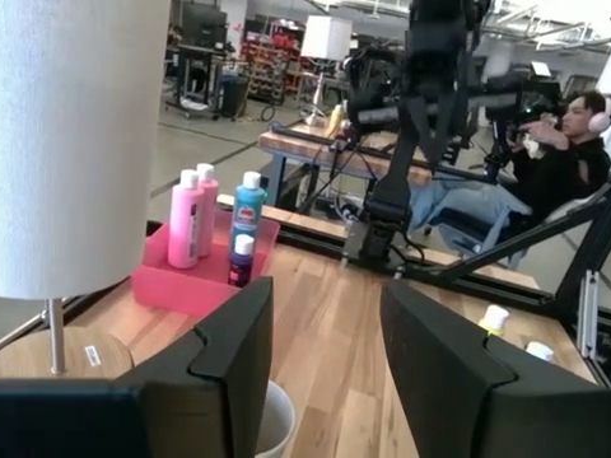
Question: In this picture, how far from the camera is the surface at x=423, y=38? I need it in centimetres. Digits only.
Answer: 43.6

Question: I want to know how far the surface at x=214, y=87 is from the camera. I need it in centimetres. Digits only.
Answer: 504.0

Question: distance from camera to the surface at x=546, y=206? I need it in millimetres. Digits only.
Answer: 1967

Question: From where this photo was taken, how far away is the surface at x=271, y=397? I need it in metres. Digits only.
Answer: 0.347

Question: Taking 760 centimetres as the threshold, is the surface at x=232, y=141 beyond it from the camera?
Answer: no

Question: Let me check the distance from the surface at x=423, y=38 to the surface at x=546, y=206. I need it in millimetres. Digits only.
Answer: 1837

